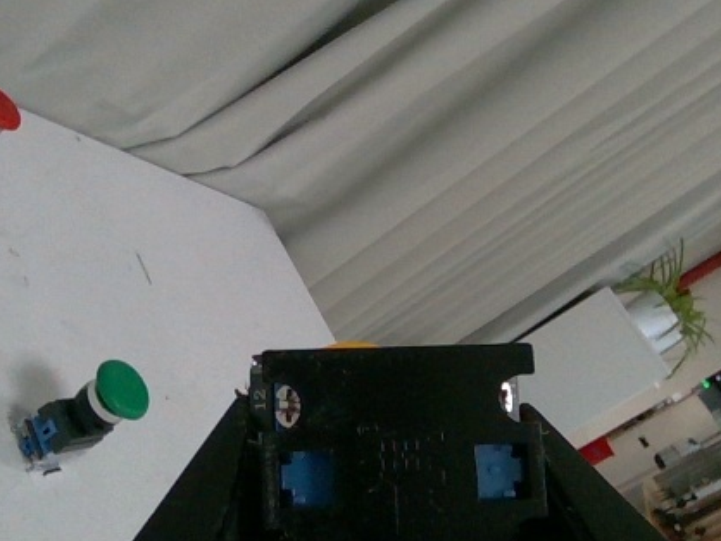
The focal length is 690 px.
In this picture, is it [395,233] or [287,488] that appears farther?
[395,233]

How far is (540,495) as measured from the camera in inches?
3.21

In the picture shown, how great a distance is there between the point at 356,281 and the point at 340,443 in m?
1.163

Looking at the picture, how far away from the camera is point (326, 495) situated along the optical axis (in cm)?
8.0

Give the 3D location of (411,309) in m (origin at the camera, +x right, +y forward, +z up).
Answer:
(0.106, 1.474, -0.082)

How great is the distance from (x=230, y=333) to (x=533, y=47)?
55.8 cm

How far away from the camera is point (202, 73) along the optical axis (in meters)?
0.664

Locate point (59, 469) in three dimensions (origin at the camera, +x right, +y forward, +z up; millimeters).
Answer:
(-185, 413, -122)

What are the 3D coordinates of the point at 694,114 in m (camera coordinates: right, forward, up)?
(0.607, 1.282, 0.285)

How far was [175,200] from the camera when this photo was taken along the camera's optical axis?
0.796 metres

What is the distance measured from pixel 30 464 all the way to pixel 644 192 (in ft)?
4.560

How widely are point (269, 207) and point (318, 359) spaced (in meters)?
0.919

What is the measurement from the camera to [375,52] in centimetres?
74.0

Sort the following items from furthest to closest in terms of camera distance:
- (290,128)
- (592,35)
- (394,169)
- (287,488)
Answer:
(394,169) > (592,35) > (290,128) > (287,488)

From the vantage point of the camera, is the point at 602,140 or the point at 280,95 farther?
the point at 602,140

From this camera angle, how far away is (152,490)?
18.76 inches

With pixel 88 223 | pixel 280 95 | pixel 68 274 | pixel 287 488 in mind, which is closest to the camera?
pixel 287 488

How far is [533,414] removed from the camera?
3.51 inches

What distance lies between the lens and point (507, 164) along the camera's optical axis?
111.5 cm

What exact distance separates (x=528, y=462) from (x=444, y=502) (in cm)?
1.2

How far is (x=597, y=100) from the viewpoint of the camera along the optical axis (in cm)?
106.0

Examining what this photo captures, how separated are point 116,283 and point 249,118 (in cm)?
26.6

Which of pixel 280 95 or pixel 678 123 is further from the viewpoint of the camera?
pixel 678 123
